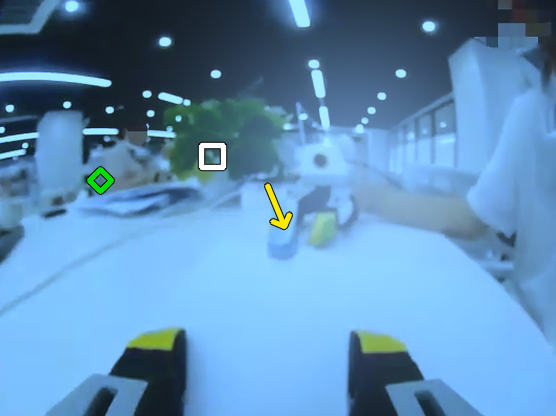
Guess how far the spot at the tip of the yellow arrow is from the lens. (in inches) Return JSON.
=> {"answer_in": 8.8}
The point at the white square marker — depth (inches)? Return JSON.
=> {"answer_in": 18.5}
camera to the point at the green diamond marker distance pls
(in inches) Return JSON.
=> {"answer_in": 45.6}
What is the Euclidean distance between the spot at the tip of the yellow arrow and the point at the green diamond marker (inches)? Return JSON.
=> {"answer_in": 60.2}
